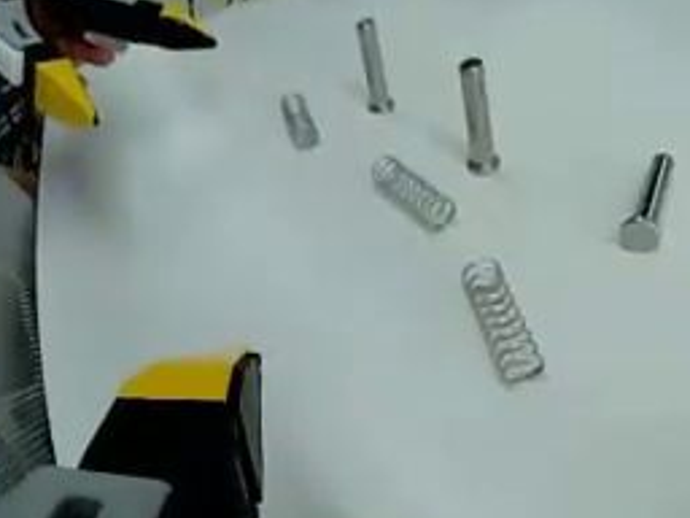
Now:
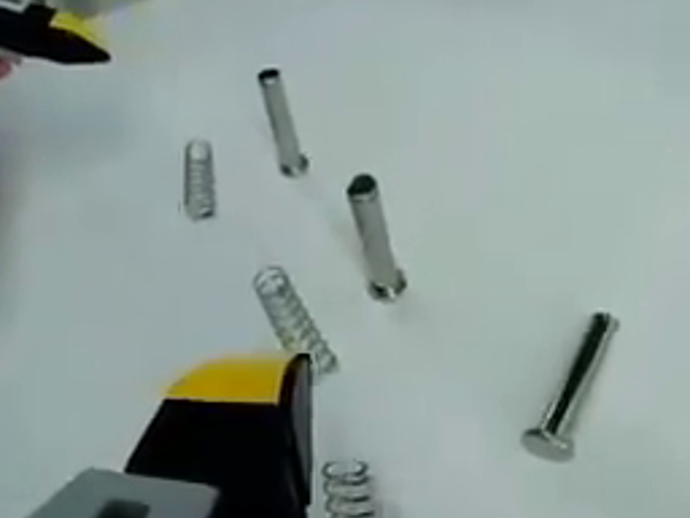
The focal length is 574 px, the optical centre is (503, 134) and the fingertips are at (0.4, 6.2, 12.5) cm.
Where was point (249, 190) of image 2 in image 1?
[343, 126]
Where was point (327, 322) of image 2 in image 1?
[443, 186]
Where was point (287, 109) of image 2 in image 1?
[379, 53]
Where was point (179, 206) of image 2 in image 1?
[283, 141]
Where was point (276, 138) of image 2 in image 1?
[368, 80]
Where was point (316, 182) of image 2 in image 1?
[403, 113]
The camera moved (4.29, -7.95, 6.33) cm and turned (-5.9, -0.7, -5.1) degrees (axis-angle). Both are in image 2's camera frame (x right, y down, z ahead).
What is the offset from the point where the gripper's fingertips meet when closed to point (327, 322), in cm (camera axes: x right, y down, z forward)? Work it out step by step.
Same point in image 1: (443, 186)
Lens distortion: large, but it has little effect on this depth
Corrected for the turn = (443, 186) rotated by (5.9, 0.7, 5.1) degrees = (449, 122)
Disparity in y = 122 - 322 = -200 px
Pixels from centre = 122 - 134 = -12 px
Depth = (focal length · move down - pixels from centre · move ahead) / disparity = (574 · (-7.95) - (-12) · 6.33) / (-200) = (-4563.3 - (-75.96)) / (-200) = -4487.34 / (-200) = 22.4 cm
Right of the camera ≈ -7.4 cm
Down from the camera ≈ 7.9 cm
From the fingertips = (right, down, depth) - fingertips = (-7.4, 7.9, 22.4) - (0.4, 6.2, 12.5) = (-7.8, 1.7, 9.9) cm
If I closed now, would that point be between the fingertips? no
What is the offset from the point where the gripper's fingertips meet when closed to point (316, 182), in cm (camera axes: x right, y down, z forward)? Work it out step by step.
Same point in image 1: (403, 113)
Lens distortion: small
Corrected for the turn = (403, 113) rotated by (5.9, 0.7, 5.1) degrees = (414, 45)
Disparity in y = 45 - 182 = -137 px
Pixels from centre = 45 - 134 = -89 px
Depth = (focal length · move down - pixels from centre · move ahead) / disparity = (574 · (-7.95) - (-89) · 6.33) / (-137) = (-4563.3 - (-563.37)) / (-137) = -3999.93 / (-137) = 29.2 cm
Right of the camera ≈ -9.9 cm
Down from the camera ≈ 2.5 cm
From the fingertips = (right, down, depth) - fingertips = (-9.9, 2.5, 29.2) - (0.4, 6.2, 12.5) = (-10.3, -3.7, 16.7) cm
If I closed now, would that point be between the fingertips? no
